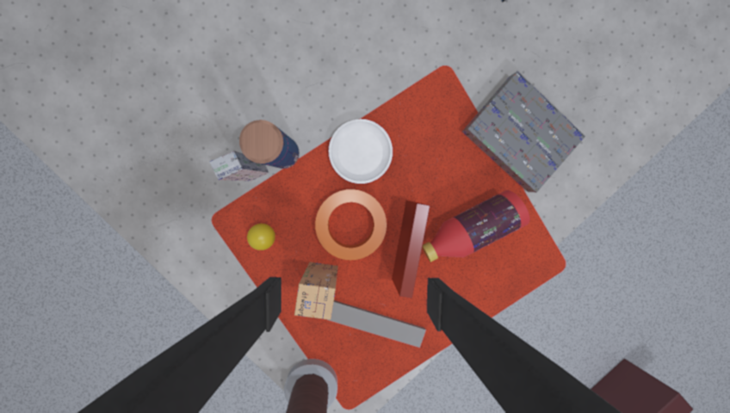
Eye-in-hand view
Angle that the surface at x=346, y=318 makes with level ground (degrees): 0
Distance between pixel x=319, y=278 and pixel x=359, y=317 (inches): 5.2
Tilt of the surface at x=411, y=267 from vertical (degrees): 90
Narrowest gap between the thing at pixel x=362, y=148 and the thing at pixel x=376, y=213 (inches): 0.4
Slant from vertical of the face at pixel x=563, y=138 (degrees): 90
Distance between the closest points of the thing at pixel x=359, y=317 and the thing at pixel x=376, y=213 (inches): 3.1
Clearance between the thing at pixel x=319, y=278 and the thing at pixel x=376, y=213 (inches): 0.8
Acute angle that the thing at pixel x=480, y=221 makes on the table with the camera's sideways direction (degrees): 27
